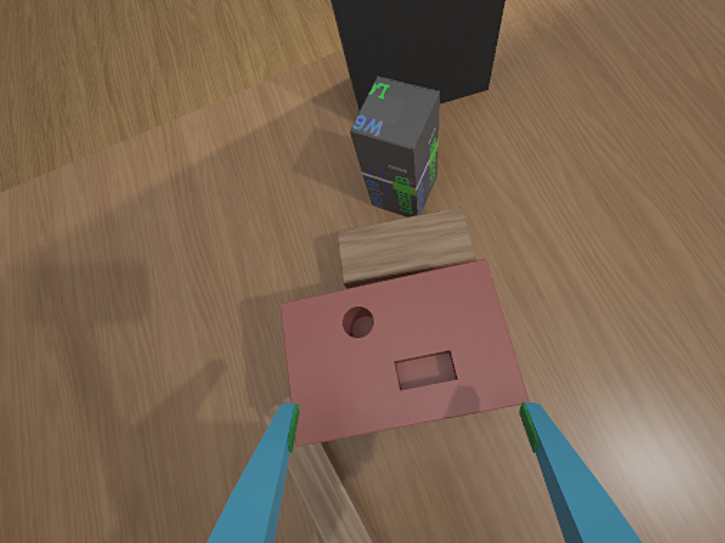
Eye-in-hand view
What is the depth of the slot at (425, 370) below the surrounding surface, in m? 0.011m.
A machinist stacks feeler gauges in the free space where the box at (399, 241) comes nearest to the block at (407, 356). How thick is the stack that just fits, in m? 0.013m.
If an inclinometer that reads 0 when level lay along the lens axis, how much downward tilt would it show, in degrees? 71°.
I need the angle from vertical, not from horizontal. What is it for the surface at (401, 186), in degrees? 0°.
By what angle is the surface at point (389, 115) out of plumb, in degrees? 90°.
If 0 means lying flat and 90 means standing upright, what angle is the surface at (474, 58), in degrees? 90°.
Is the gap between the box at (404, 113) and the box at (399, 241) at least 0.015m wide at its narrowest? No.
